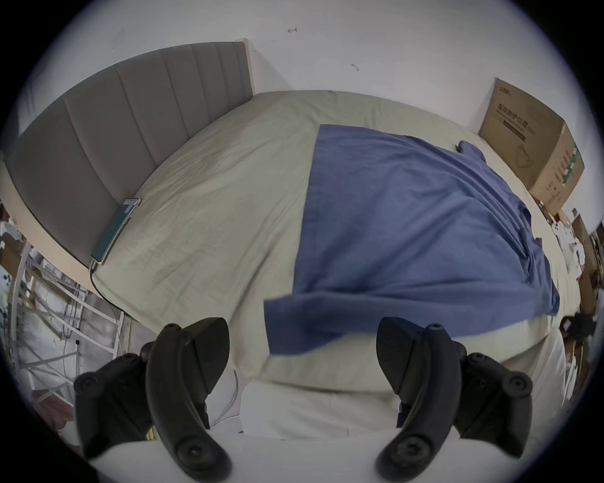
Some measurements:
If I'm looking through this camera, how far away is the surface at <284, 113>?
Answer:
Around 0.479 m.
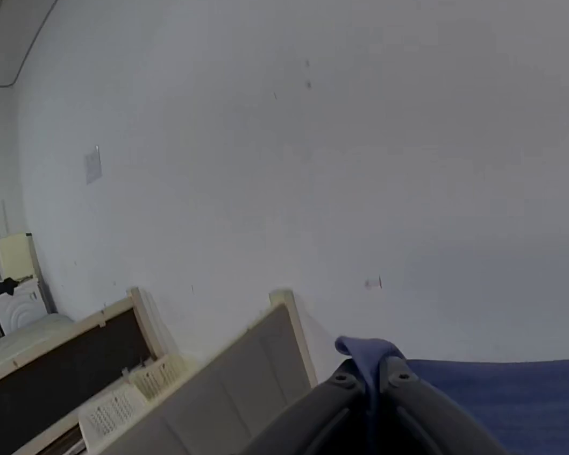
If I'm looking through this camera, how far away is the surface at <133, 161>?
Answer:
Around 1.170 m.
